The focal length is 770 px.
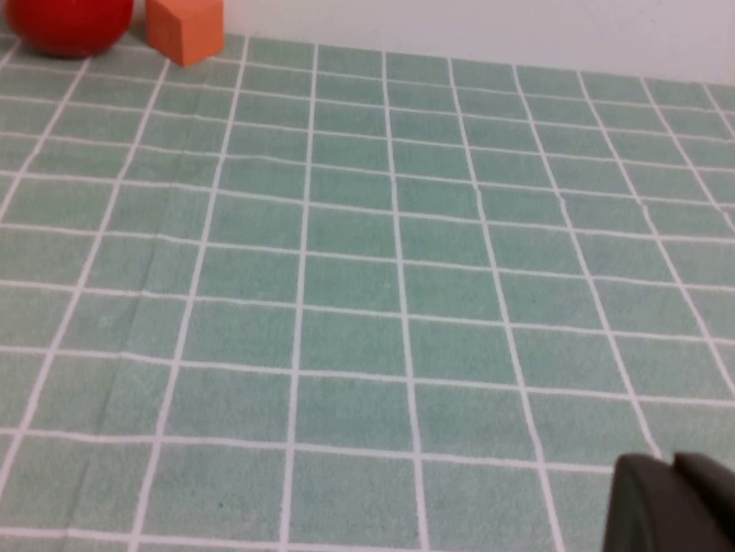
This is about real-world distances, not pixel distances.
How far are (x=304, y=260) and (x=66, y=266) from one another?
0.110 meters

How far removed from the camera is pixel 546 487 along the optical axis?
29.8cm

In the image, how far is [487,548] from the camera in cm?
27.4

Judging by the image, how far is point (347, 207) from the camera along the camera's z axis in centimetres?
42.2

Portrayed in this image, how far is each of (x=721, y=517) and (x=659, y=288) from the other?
1.087ft

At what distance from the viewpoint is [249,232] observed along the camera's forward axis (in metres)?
0.392

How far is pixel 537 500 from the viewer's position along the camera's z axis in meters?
0.293

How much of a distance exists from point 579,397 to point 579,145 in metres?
0.227

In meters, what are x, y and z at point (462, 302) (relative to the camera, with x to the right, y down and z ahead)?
(0.046, 0.013, 0.374)

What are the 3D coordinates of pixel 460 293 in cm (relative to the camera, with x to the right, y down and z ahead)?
(4.6, 0.9, 37.9)

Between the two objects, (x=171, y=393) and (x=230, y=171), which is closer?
(x=171, y=393)

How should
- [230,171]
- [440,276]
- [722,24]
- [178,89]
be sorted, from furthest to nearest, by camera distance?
[722,24], [178,89], [230,171], [440,276]

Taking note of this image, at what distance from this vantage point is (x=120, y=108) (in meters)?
0.468

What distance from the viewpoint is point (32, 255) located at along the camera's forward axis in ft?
1.162

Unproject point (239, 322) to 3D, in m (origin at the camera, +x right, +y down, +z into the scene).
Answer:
(-0.057, 0.021, 0.340)

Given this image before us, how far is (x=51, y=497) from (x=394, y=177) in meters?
0.266

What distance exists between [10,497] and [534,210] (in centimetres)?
30.8

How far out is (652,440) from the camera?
325 mm

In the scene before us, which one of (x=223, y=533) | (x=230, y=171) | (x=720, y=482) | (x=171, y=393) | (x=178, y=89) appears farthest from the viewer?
(x=178, y=89)

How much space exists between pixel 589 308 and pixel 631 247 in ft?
0.215

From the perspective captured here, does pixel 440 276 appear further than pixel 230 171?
No

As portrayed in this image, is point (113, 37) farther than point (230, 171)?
Yes

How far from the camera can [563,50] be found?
1.932 ft
